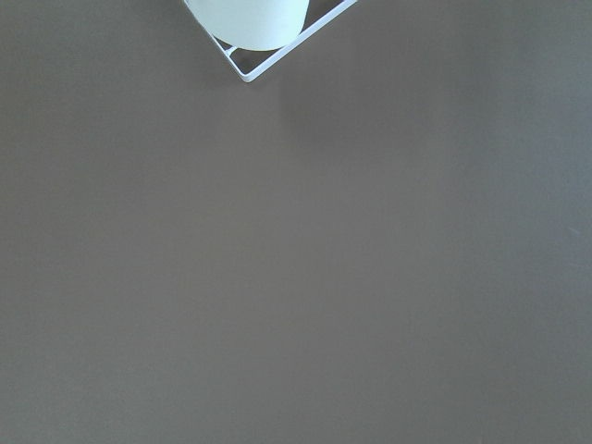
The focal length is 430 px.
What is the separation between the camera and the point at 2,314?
1.158 ft

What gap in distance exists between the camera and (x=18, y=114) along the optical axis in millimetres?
356

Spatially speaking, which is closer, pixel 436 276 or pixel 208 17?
pixel 208 17

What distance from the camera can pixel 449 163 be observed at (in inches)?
13.87

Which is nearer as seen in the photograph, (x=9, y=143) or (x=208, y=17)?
(x=208, y=17)

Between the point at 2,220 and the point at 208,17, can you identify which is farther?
the point at 2,220

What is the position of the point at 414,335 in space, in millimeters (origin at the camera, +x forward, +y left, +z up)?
(350, -96, -90)

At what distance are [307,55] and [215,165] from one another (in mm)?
118

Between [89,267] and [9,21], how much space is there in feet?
0.714

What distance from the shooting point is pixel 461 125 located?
353 mm

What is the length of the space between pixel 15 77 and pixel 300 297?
0.299m

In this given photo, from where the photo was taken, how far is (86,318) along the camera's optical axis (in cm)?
35.2

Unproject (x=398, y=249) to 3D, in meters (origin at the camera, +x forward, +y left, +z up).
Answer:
(0.351, -0.083, -0.020)

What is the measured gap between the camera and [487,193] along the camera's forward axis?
35.2 cm

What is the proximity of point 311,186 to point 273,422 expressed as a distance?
19.4 centimetres

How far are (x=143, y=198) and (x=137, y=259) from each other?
5.0 centimetres

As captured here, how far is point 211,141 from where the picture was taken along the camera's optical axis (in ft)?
1.161

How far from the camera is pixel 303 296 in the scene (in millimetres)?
351

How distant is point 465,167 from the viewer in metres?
0.352

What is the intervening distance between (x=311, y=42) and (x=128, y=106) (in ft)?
0.526

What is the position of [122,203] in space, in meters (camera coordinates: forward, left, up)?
(0.354, 0.143, 0.017)
